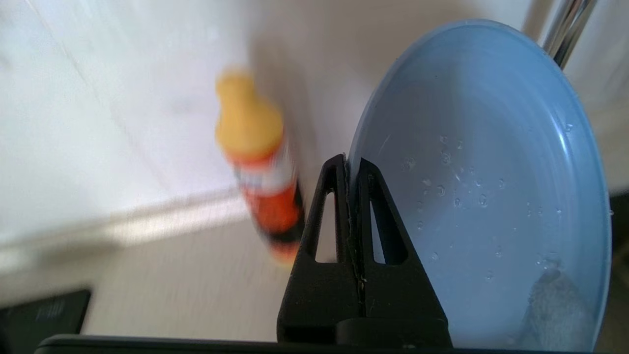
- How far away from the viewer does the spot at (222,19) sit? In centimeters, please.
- 26.3 cm
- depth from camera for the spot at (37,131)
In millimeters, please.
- 300 mm
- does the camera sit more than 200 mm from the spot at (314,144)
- yes
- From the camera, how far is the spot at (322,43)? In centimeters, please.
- 29.4 cm
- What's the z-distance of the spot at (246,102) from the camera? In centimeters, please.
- 22.4 cm
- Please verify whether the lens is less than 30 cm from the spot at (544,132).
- yes
